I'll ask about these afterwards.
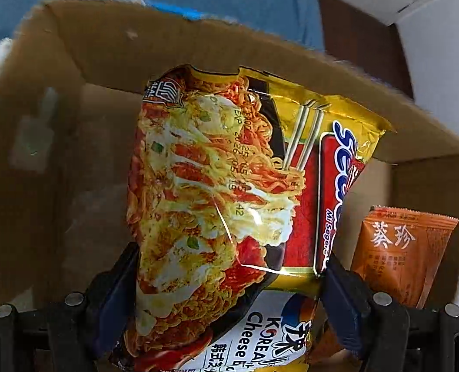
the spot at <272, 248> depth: 10 cm
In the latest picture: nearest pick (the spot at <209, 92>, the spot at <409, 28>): the spot at <209, 92>
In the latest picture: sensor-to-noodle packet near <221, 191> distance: 10 cm
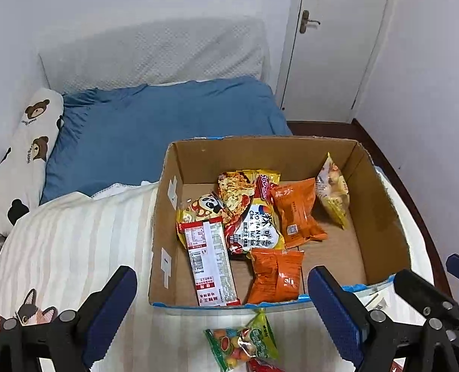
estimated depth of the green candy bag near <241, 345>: 26 cm
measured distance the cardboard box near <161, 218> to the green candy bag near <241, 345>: 21 cm
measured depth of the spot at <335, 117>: 228 cm
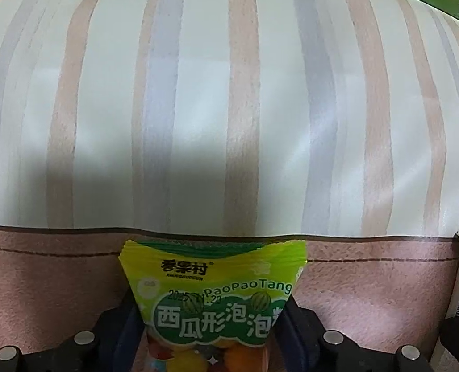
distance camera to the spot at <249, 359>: 8 cm
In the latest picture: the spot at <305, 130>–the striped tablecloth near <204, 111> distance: 4 cm
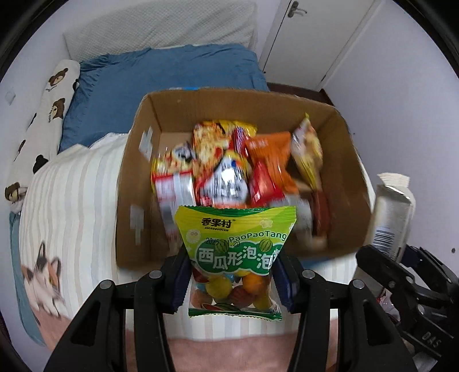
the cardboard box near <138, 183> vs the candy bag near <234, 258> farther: the cardboard box
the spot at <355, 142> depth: 163 cm
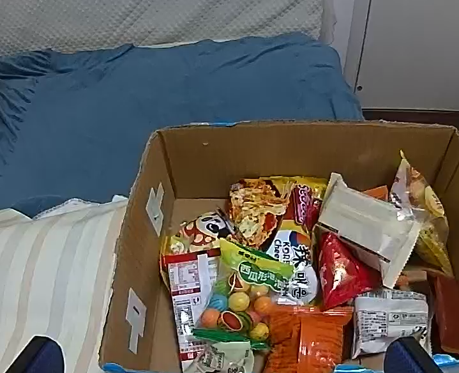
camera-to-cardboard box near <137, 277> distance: 34 cm
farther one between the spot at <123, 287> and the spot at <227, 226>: the spot at <227, 226>
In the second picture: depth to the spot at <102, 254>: 34 cm
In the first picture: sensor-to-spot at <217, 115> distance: 10 cm
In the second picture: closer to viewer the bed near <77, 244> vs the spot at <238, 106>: the bed near <77, 244>
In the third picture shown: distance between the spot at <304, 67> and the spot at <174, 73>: 6 cm
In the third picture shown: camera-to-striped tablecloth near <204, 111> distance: 11 cm
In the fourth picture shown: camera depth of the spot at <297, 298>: 6 cm
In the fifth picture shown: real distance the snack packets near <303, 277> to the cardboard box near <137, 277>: 16 cm
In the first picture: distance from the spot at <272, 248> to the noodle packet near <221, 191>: 3 cm
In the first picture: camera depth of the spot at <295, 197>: 10 cm
